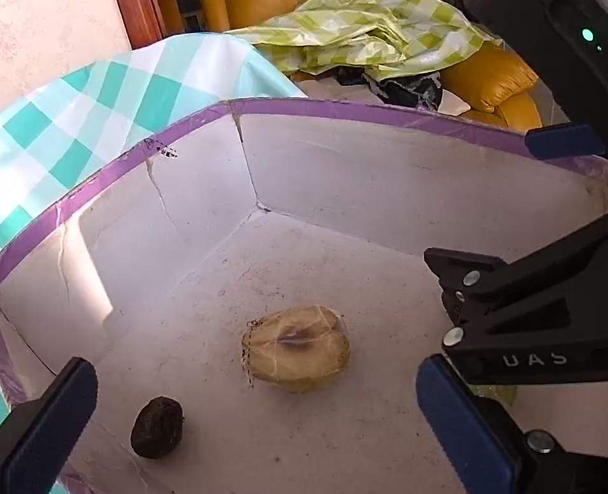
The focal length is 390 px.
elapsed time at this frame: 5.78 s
Checking: how far is the surface at (x=110, y=417) from my camera right now in millimeters? Answer in JSON.

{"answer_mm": 220}

Depth estimate for the purple-rimmed box at (x=108, y=189), please. I need it in millimeters. Answer in JSON.

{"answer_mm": 246}

How far is the surface at (x=232, y=16) away from the purple-rimmed box at (x=108, y=189) in millimeters? Answer in JSON.

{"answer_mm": 1196}

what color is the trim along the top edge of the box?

Purple

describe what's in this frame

A black gripper reaches into a worn white box holding a tan, wrinkled oval object and a smaller dark one, with checked cloths in the background.

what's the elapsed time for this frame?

5.78 s

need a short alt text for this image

Gripper over produce-like items in a box

